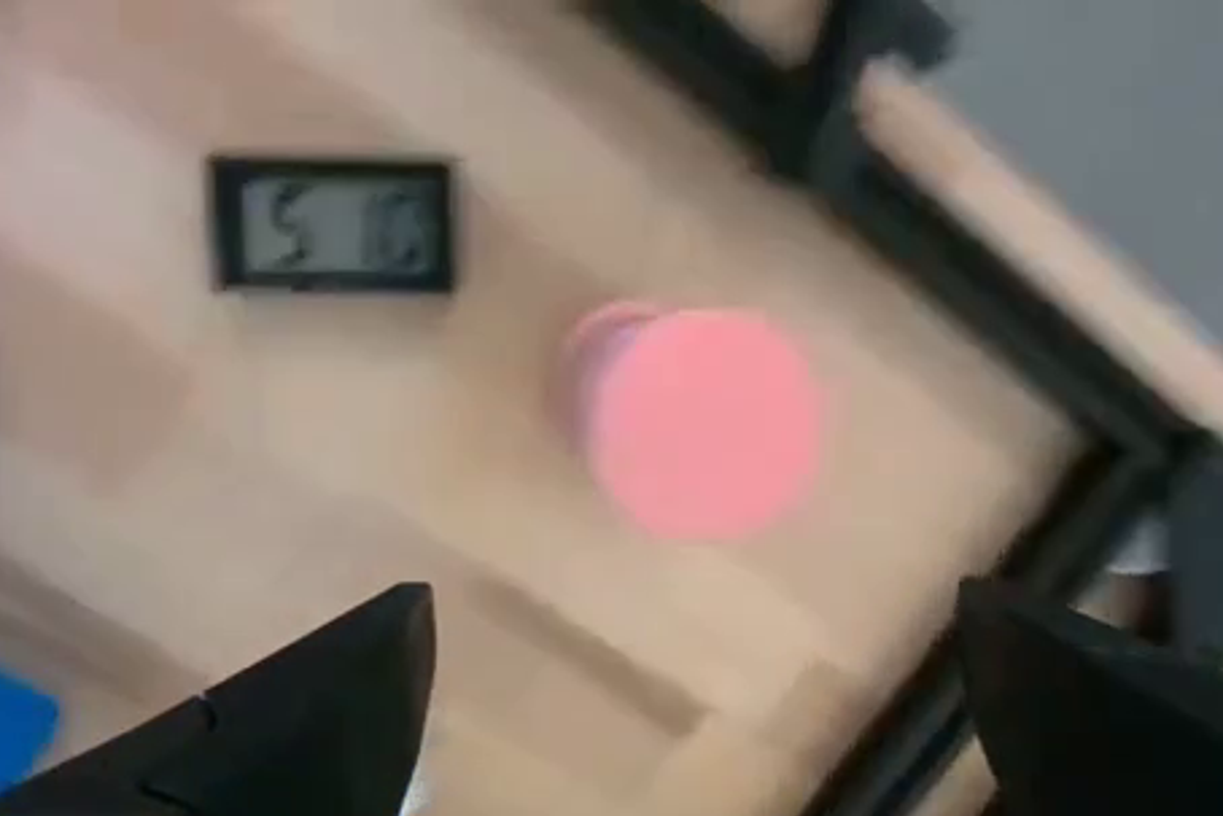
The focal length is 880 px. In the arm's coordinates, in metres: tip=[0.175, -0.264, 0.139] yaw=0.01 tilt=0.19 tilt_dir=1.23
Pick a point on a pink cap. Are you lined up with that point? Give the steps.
Pink cap: at (696, 416)
Spot straight below the gripper: (667, 523)
Error right in the image ≈ 0.005 m
Error up in the image ≈ 0.020 m
Image right, in the arm's axes = (cos(yaw), sin(yaw)) = (cos(0.01), sin(0.01)) = (1.000, 0.010)
Image up, in the arm's axes = (-sin(yaw), cos(yaw)) = (-0.010, 1.000)
Move = error right × image right + error up × image up = 0.005 × (1.000, 0.010) + 0.020 × (-0.010, 1.000) = (0.005, 0.020) m
Target = tip + move = (0.175, -0.264) + (0.005, 0.020) = (0.180, -0.244) m
Distance to move = √(0.005² + 0.020²) = 0.021 m
Lined up (within 0.02 m)? 0.021 ≥ 0.02, so no
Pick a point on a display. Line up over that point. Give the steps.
Display: at (335, 222)
Spot straight below the gripper: (667, 523)
Error right in the image ≈ -0.078 m
Error up in the image ≈ 0.062 m
Image right, in the arm's axes = (cos(yaw), sin(yaw)) = (cos(0.01), sin(0.01)) = (1.000, 0.010)
Image up, in the arm's axes = (-sin(yaw), cos(yaw)) = (-0.010, 1.000)
Move = error right × image right + error up × image up = -0.078 × (1.000, 0.010) + 0.062 × (-0.010, 1.000) = (-0.079, 0.061) m
Target = tip + move = (0.175, -0.264) + (-0.079, 0.061) = (0.096, -0.203) m
Distance to move = √((-0.079)² + 0.061²) = 0.100 m
Lined up to begin with (within 0.02 m)? 0.100 ≥ 0.02, so no
